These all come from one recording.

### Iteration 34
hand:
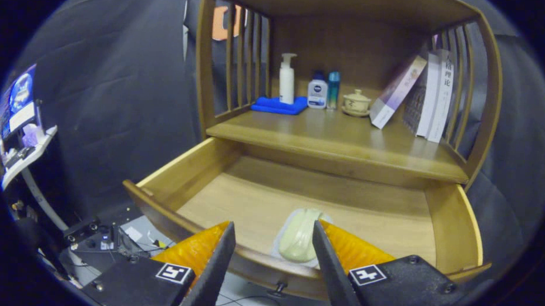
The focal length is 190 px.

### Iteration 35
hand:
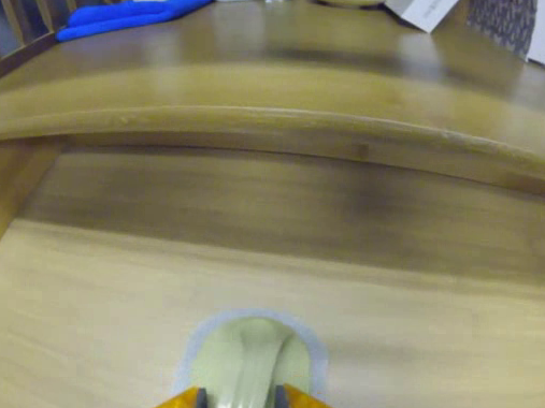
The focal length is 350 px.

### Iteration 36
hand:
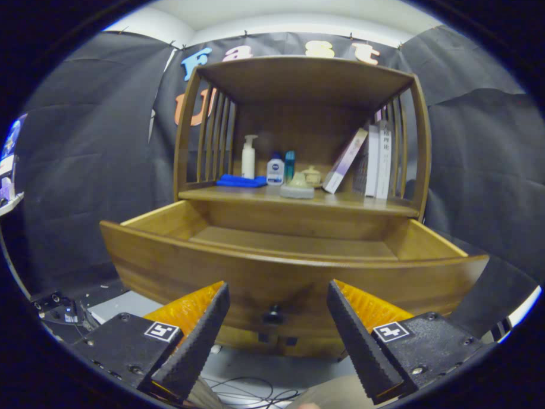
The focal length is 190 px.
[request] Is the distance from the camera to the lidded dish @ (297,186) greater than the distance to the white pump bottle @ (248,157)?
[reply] no
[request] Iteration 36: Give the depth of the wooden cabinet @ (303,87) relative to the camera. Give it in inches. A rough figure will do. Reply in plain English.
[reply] The distance from the camera to the wooden cabinet @ (303,87) is 18 inches.
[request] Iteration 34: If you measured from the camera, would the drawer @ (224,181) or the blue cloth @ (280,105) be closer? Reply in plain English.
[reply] The nearer to the camera, of the drawer @ (224,181) and the blue cloth @ (280,105), is the drawer.
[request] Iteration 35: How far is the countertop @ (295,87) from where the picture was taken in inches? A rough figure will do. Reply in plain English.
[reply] From where the picture was taken, the countertop @ (295,87) is about 6 inches away.
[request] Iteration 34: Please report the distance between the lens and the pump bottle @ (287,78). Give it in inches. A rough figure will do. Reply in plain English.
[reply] Looking through the camera, the pump bottle @ (287,78) is about 20 inches away.
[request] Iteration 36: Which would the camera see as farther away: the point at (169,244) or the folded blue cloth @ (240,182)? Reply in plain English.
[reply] Depth comparison of the point at (169,244) and the folded blue cloth @ (240,182): the farther is the folded blue cloth @ (240,182).
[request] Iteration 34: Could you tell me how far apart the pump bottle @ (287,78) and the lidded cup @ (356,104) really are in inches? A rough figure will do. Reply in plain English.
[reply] The distance of the pump bottle @ (287,78) from the lidded cup @ (356,104) is about 9 inches.
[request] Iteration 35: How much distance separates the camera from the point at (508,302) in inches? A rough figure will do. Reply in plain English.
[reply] Measured from the camera, the point at (508,302) is 7 inches away.
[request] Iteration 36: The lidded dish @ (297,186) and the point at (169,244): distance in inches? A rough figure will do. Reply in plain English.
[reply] The distance separating the lidded dish @ (297,186) and the point at (169,244) is roughly 11 inches.
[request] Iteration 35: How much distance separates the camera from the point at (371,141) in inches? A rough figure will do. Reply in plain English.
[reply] The depth of the point at (371,141) is 5 inches.
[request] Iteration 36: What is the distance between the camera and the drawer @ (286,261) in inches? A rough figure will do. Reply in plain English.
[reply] Relative to the camera, the drawer @ (286,261) sits at a depth of 6 inches.
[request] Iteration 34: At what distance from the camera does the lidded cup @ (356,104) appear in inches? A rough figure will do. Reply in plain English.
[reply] The camera is separated from the lidded cup @ (356,104) by 18 inches.
